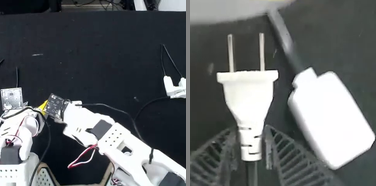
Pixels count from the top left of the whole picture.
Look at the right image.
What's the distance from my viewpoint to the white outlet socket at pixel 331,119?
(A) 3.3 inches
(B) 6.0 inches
(B) 6.0 inches
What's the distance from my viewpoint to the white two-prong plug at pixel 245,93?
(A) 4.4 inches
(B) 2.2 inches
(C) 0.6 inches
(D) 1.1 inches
(A) 4.4 inches
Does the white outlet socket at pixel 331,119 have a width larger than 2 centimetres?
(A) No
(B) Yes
(B) Yes
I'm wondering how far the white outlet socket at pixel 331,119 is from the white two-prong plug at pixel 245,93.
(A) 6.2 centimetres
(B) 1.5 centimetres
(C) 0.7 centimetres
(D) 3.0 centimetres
(A) 6.2 centimetres
